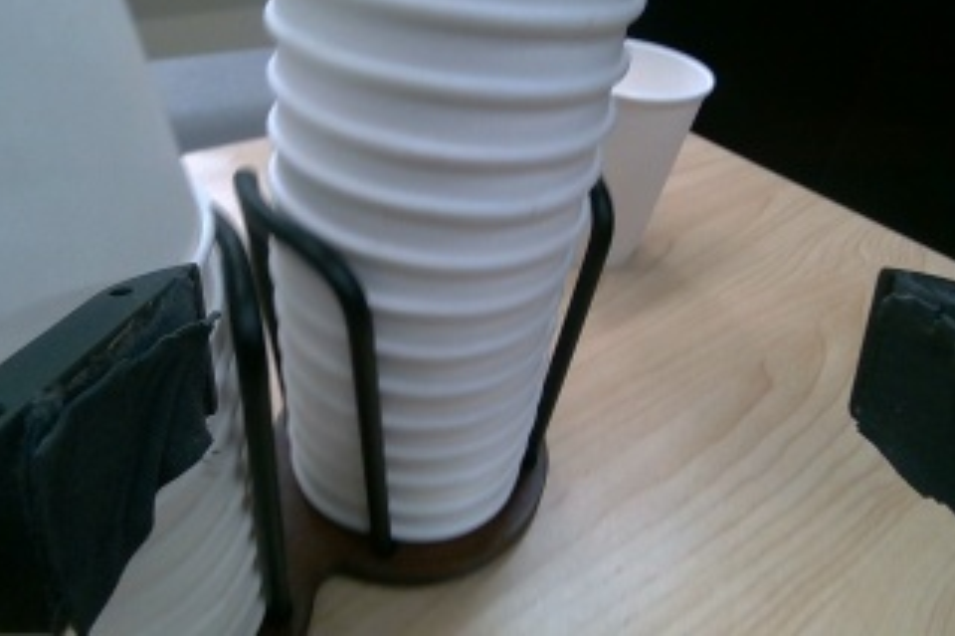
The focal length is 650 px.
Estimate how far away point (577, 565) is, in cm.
22.7
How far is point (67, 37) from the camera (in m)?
0.092
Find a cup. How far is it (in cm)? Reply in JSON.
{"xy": [649, 153], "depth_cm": 32.1}
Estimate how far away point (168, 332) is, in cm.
7.8
